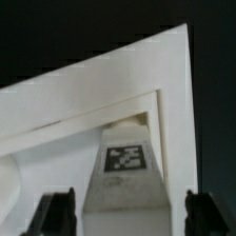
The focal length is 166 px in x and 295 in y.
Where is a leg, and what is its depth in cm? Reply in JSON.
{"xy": [128, 163], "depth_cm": 7.3}
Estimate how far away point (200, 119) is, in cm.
14.2
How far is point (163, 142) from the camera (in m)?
0.117
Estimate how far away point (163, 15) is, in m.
0.133
